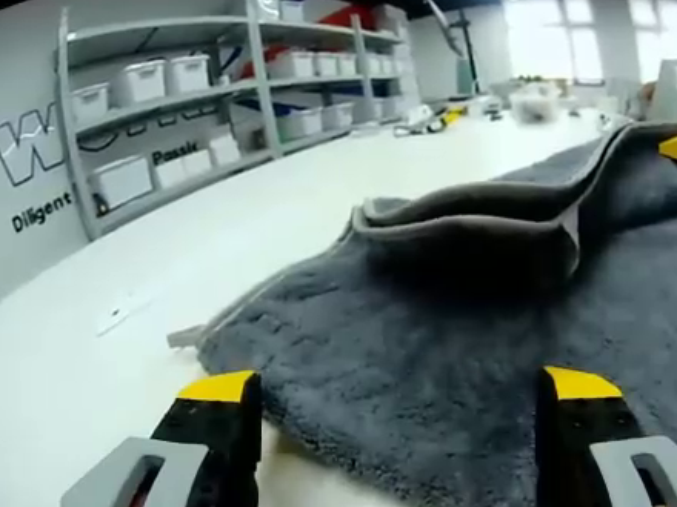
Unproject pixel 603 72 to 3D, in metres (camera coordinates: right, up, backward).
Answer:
(4.439, 3.101, -3.553)

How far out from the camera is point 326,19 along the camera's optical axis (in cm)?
353.8

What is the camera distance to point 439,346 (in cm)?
13.5

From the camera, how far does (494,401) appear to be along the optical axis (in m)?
0.101

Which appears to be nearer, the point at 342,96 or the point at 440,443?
the point at 440,443

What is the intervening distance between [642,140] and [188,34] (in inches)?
107.34

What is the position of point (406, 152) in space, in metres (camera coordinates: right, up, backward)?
(0.150, 0.226, -0.696)

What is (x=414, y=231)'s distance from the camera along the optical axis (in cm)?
18.2

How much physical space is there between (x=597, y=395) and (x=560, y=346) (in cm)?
4.9

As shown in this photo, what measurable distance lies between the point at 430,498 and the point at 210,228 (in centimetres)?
47.2

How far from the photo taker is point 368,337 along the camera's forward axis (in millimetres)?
147

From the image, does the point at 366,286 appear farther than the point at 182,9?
No

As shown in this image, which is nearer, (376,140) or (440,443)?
(440,443)

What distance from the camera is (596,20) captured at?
3166 mm

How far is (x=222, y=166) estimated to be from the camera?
2320 millimetres

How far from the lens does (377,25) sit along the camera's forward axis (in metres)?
4.156

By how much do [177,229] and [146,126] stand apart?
225.0 cm
